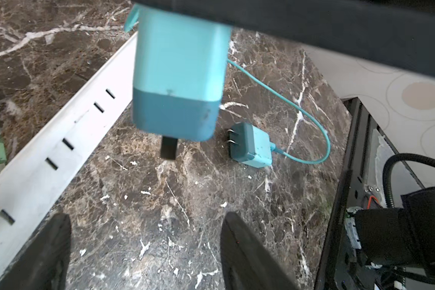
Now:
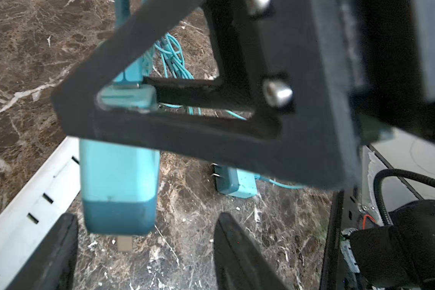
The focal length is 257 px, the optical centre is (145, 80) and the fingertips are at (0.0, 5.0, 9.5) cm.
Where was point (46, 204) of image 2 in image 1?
[66, 150]
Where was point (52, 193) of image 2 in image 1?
[72, 139]
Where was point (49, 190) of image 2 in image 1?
[69, 135]
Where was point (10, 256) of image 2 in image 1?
[27, 202]
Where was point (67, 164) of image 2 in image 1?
[89, 110]
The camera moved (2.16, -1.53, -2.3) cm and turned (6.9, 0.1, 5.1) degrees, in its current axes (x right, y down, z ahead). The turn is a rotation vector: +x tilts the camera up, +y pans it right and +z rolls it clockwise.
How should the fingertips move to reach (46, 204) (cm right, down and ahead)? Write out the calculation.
Match in image 1: (66, 150)
Lens distortion: small
Without the rotation = (66, 150) rotated by (-6.9, -0.1, -5.1) degrees = (70, 192)
Parallax in x = 70 − 46 = 24 px
Pixels from centre = 70 − 145 = -75 px
Depth = (focal length × move right − pixels from centre × move ahead) ÷ parallax = (257 × 2.16 − (-75) × (-2.3)) ÷ 24 = (555.12 − 172.5) ÷ 24 = 382.62 ÷ 24 = 15.9 cm
Right of the camera ≈ -6.1 cm
Down from the camera ≈ 7.2 cm
From the fingertips = (right, down, depth) − fingertips = (-6.1, 7.2, 15.9) − (0.0, 5.0, 9.5) = (-6.1, 2.2, 6.4) cm
If I closed now, would that point be between the fingertips? no
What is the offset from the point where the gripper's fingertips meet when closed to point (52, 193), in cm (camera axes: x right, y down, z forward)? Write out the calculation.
Match in image 1: (72, 139)
Lens distortion: small
Without the rotation = (72, 139) rotated by (-6.9, -0.1, -5.1) degrees = (76, 179)
Parallax in x = 76 − 52 = 24 px
Pixels from centre = 76 − 145 = -69 px
Depth = (focal length × move right − pixels from centre × move ahead) ÷ parallax = (257 × 2.16 − (-69) × (-2.3)) ÷ 24 = (555.12 − 158.7) ÷ 24 = 396.42 ÷ 24 = 16.5 cm
Right of the camera ≈ -6.0 cm
Down from the camera ≈ 6.8 cm
From the fingertips = (right, down, depth) − fingertips = (-6.0, 6.8, 16.5) − (0.0, 5.0, 9.5) = (-6.0, 1.8, 7.0) cm
If I closed now, would that point be between the fingertips? no
